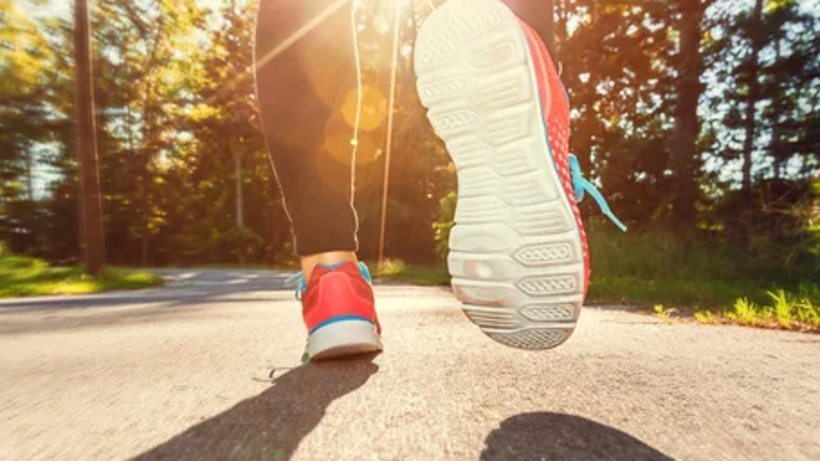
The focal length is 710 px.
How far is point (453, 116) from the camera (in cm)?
62.5
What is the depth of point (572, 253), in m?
0.548
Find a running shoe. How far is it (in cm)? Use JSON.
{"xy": [509, 171], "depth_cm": 58.5}
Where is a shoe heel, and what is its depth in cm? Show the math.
Pixel: (343, 341)
Opposite edges: (307, 346), (379, 335)
Size in pixels = sqrt((379 - 307)**2 + (346 - 335)**2) = 73 px
True size ~ 6.4 cm
Distance from the camera = focal length * true size / size in pixels = 710 * 6.4 / 73 = 62.2 cm
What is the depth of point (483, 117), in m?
0.604
